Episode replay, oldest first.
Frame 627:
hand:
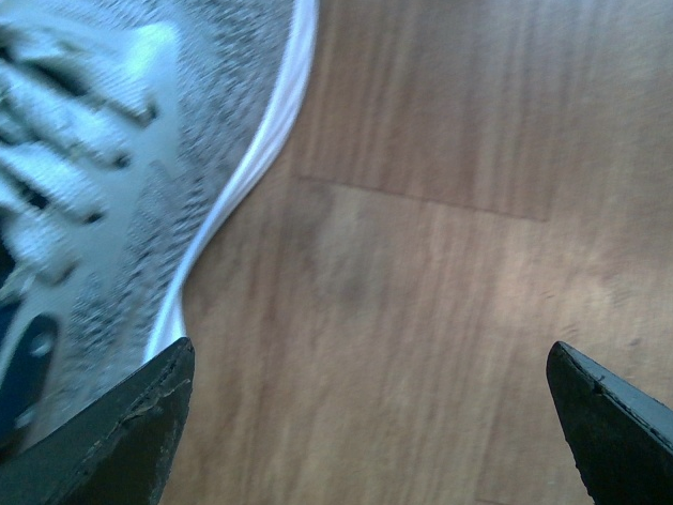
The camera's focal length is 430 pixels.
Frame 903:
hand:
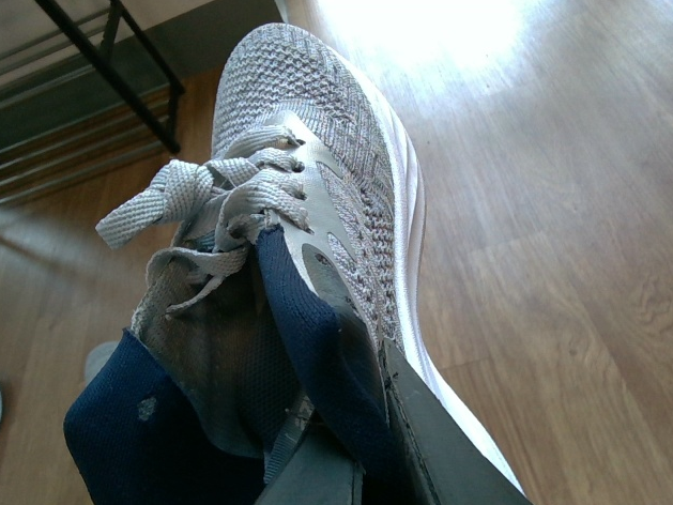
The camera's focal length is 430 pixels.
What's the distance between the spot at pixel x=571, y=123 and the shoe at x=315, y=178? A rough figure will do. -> 0.63 metres
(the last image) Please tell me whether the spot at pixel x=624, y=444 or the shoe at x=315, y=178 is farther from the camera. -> the spot at pixel x=624, y=444
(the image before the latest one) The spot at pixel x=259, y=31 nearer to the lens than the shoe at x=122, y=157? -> no
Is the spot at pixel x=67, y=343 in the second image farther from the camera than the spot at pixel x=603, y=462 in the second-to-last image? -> yes
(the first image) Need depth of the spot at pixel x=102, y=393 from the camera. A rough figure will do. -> 0.12 metres
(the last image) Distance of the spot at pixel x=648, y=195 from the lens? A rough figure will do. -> 0.54 metres
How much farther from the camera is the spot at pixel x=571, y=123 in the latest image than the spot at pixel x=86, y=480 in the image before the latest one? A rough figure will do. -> 0.56 metres
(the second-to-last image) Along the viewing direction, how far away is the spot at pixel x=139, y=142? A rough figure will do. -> 0.10 metres
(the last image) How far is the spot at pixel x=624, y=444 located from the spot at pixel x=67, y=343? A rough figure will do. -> 0.77 metres
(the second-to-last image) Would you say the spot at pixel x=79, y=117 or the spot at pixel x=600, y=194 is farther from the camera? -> the spot at pixel x=600, y=194
